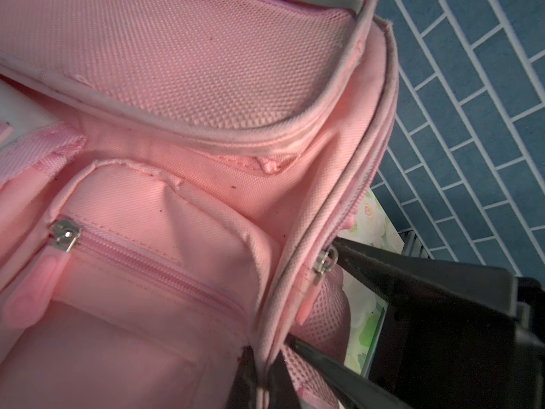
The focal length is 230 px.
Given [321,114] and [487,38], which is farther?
[487,38]

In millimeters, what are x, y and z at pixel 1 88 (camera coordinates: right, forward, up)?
(-118, 97, 48)

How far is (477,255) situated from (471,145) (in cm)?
23.9

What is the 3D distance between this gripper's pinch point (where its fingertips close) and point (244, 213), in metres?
0.05

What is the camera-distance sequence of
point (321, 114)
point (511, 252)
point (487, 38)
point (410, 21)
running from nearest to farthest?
point (321, 114), point (487, 38), point (410, 21), point (511, 252)

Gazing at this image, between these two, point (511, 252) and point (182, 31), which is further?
point (511, 252)

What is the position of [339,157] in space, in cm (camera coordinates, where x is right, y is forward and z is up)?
(2.4, 8.5, 1.5)

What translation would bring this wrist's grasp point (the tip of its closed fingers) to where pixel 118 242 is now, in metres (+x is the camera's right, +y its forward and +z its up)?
(-0.067, 0.010, 0.039)

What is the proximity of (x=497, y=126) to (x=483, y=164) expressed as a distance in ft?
0.21

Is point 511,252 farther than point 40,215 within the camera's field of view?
Yes

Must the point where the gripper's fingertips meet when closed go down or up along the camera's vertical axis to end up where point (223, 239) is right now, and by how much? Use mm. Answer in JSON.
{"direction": "up", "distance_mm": 41}

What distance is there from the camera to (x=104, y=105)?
88mm

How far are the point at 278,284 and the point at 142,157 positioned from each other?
8.3 centimetres

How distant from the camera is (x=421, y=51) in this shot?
16.77 inches

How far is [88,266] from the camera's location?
0.10 meters

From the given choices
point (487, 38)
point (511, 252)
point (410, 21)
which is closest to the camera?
point (487, 38)

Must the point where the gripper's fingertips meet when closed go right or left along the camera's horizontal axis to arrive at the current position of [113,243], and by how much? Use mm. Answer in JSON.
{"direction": "left", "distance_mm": 69}

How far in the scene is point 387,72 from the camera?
3.89 inches

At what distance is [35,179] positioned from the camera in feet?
0.31

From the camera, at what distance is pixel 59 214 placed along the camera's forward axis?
0.10m

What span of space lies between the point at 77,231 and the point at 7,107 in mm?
56

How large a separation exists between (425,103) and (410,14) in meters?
0.14

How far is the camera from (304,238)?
8.2 cm

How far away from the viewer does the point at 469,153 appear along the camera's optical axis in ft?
1.48

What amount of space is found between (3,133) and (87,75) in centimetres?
4.2

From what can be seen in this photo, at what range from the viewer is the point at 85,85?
0.297ft

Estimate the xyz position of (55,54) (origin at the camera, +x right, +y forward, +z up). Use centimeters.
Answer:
(-9.3, 9.6, 6.0)
